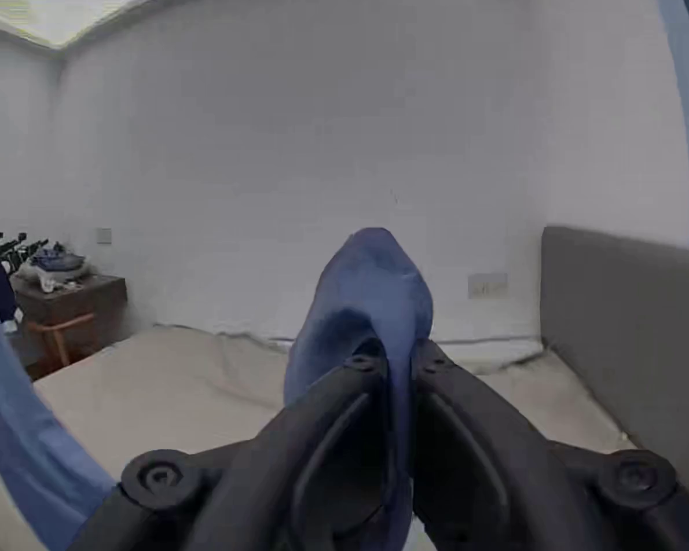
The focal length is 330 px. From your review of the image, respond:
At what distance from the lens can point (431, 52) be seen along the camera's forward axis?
1187 millimetres

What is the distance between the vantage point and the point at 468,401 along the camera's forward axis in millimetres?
76

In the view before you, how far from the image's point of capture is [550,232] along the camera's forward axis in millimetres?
1142

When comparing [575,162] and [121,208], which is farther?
[121,208]

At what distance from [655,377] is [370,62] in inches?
60.82

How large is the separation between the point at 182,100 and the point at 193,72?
0.540 feet

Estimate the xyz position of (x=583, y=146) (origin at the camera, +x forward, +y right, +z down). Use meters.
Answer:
(0.862, 0.819, -0.418)

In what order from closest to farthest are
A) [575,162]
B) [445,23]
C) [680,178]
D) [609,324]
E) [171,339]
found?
[680,178]
[609,324]
[575,162]
[445,23]
[171,339]

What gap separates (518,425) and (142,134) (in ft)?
6.923

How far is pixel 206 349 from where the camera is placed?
58.42 inches

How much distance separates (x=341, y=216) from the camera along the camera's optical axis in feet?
4.688

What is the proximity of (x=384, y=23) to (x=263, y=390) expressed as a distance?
162.3cm

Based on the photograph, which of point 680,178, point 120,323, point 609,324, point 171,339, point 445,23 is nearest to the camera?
point 680,178

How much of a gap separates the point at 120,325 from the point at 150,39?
5.914ft

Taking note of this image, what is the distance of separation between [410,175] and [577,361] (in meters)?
0.992

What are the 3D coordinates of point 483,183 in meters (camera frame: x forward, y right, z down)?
(1.271, 0.589, -0.379)

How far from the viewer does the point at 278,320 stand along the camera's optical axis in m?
1.604

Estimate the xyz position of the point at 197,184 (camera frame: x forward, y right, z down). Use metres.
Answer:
(1.555, -0.764, -0.427)

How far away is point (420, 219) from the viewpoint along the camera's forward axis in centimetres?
136.2

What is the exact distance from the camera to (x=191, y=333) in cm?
167.1

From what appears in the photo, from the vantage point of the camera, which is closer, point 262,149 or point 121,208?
point 262,149

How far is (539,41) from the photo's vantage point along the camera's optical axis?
100.0cm

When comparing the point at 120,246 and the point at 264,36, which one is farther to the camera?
the point at 120,246
